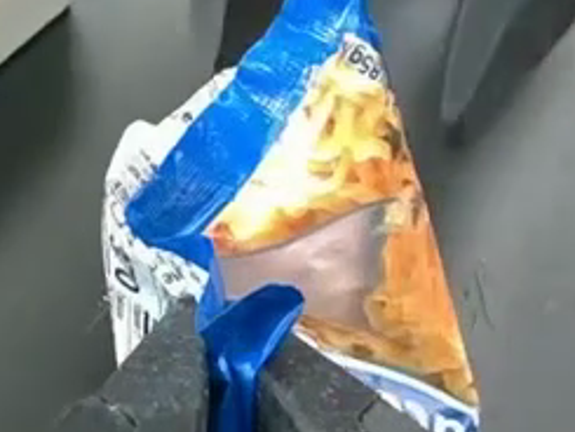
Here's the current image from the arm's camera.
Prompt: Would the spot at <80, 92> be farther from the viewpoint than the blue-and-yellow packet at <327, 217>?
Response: yes

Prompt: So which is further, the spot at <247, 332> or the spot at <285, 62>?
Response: the spot at <285, 62>

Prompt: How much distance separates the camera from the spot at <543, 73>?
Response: around 38.3 cm

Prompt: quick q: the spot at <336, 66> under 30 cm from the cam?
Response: yes

